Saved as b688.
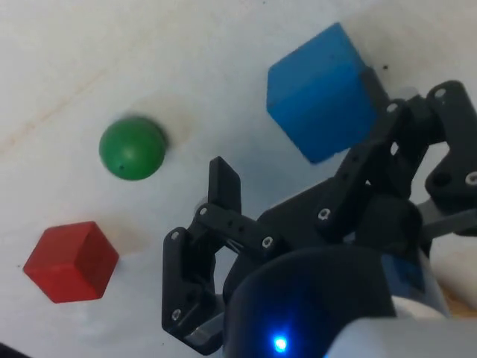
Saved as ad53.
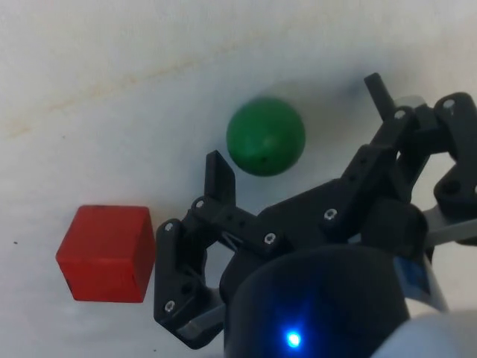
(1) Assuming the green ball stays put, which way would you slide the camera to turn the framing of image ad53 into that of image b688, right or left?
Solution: right
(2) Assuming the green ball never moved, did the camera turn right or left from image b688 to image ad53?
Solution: left
